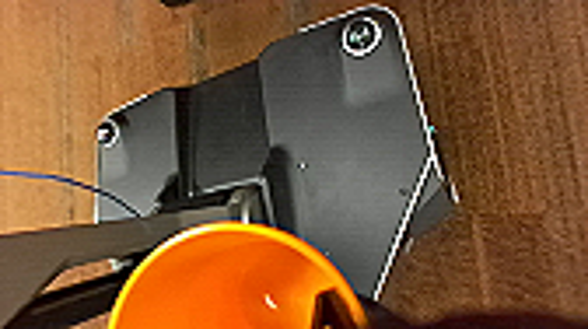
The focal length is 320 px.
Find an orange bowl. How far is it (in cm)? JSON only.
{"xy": [229, 285], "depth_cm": 16.5}
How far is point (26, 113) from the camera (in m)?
1.245
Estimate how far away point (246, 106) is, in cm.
56.3
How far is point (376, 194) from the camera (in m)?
0.415
